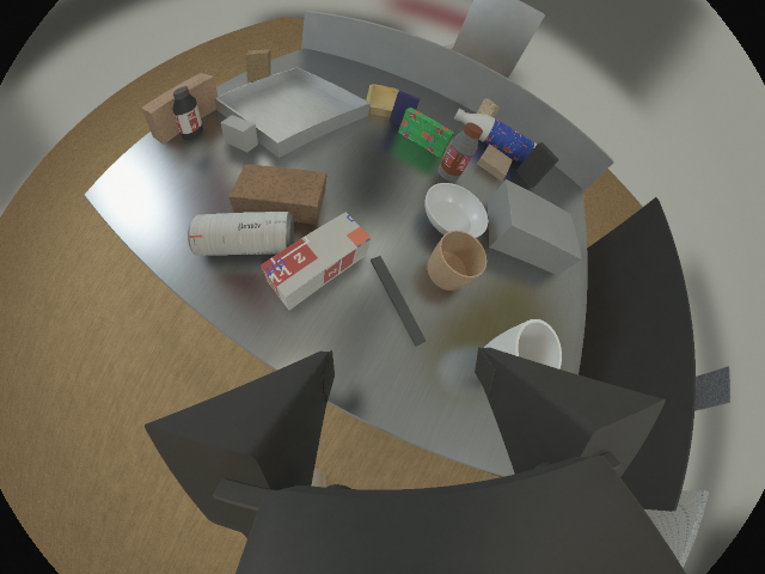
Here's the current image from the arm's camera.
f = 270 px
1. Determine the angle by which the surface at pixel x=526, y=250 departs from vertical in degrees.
0°
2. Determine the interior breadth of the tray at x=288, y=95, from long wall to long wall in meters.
0.219 m
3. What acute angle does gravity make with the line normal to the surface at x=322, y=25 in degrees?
90°
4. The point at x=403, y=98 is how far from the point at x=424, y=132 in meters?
0.084 m
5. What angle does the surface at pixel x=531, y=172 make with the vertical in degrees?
0°
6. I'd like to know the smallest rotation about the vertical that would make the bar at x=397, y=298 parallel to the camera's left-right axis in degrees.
63°
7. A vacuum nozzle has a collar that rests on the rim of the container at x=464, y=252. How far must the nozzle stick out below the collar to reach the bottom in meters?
0.049 m
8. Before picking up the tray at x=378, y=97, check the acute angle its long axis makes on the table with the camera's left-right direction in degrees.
87°
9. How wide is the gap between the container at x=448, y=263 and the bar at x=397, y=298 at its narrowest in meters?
0.052 m
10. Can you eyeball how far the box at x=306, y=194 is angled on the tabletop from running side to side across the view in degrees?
4°
